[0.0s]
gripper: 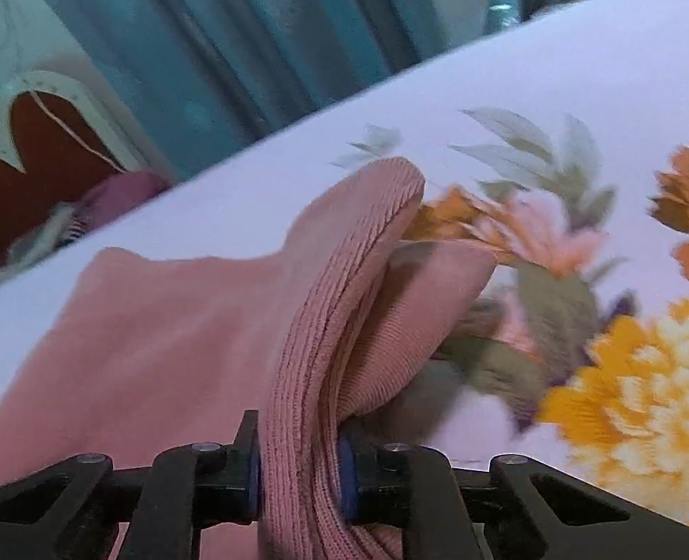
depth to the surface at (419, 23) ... 1.077 metres.
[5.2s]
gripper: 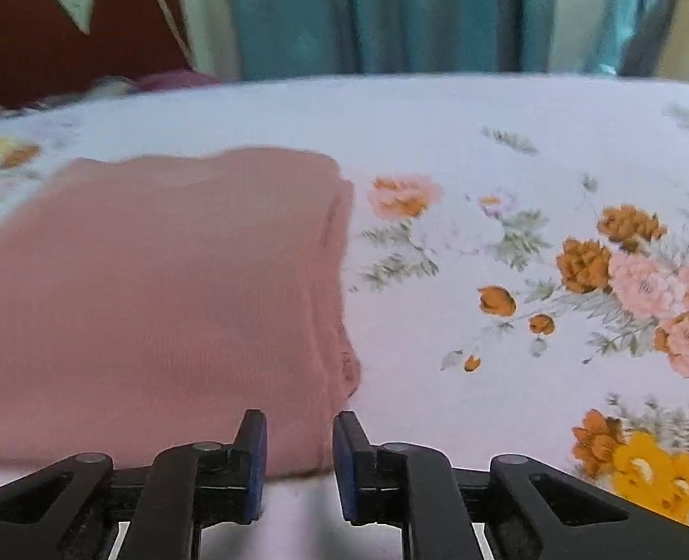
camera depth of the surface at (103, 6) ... 1.276 metres.
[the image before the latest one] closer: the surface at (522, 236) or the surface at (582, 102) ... The surface at (522, 236).
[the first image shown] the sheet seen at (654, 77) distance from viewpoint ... 0.292 metres.
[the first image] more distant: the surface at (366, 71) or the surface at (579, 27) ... The surface at (366, 71).
